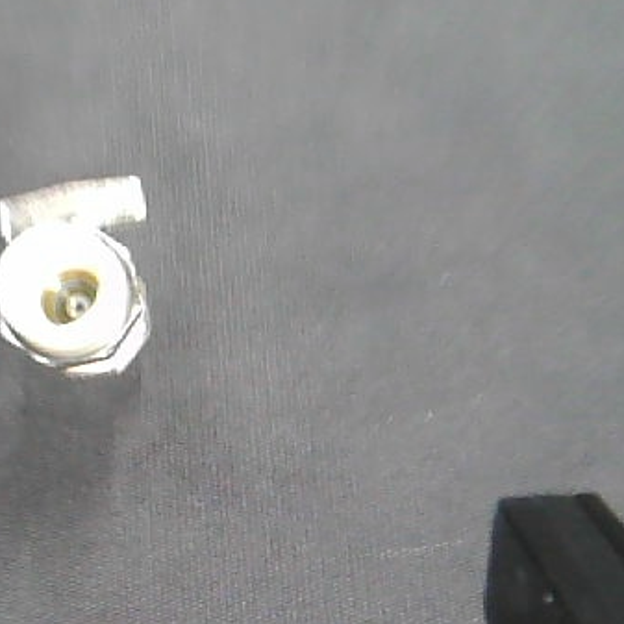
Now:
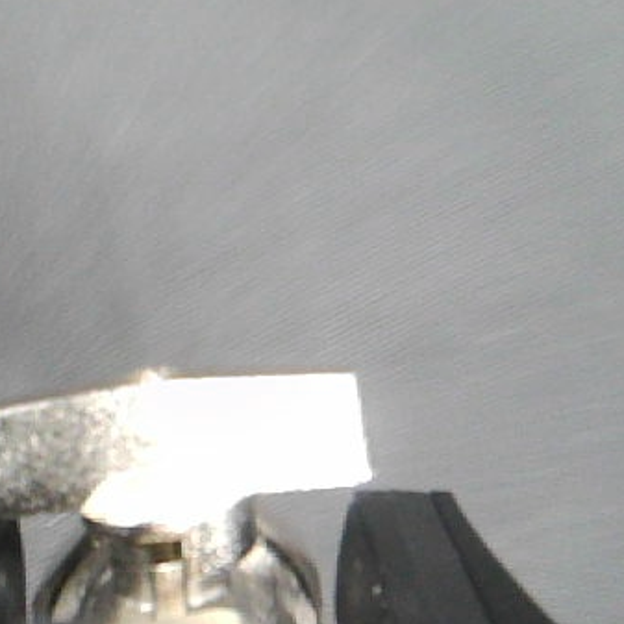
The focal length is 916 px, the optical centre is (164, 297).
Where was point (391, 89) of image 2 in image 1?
[459, 70]
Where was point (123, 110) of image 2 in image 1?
[252, 61]
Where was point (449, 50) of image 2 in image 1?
[508, 45]
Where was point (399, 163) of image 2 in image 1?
[457, 127]
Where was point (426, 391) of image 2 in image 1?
[453, 299]
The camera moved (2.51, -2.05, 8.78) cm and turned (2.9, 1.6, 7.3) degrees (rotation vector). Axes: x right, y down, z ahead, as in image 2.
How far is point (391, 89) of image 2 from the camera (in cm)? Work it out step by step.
Same point in image 1: (459, 70)
Lens distortion: small
Corrected for the turn = (459, 70) rotated by (-2.9, -1.6, -7.3) degrees = (400, 87)
Disparity in x = 400 - 391 = 9 px, too small to triangulate
Depth by eye: about 26.7 cm
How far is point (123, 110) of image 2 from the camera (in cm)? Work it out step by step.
Same point in image 1: (252, 61)
Lens distortion: small
Corrected for the turn = (252, 61) rotated by (-2.9, -1.6, -7.3) degrees = (198, 103)
Disparity in x = 198 - 123 = 75 px
Pixels from centre = 198 - 164 = 34 px
Depth = (focal length * move right - pixels from centre * move ahead) / disparity = (916 * 2.51 - 34 * 8.78) / 75 = (2299.16 - 298.52) / 75 = 2000.64 / 75 = 26.7 cm
